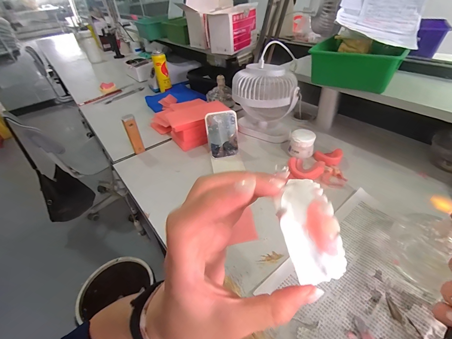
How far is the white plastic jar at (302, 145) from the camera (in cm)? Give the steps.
Edge pixels: (302, 128), (302, 158)
Physical size ≈ 6.6 cm
Size in pixels = 158 - 128 = 30 px
Focal length ≈ 230 px
Depth = focal length × physical size / size in pixels = 230 × 6.6 / 30 = 50.6 cm
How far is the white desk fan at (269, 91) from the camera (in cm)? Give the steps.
Edge pixels: (272, 40), (272, 142)
Physical size ≈ 24.0 cm
Size in pixels = 142 - 40 = 102 px
Depth = focal length × physical size / size in pixels = 230 × 24.0 / 102 = 54.1 cm
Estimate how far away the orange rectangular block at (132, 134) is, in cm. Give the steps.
Edge pixels: (126, 115), (141, 153)
Physical size ≈ 9.5 cm
Size in pixels = √((141 - 126)² + (153 - 115)²) = 41 px
Depth = focal length × physical size / size in pixels = 230 × 9.5 / 41 = 53.3 cm
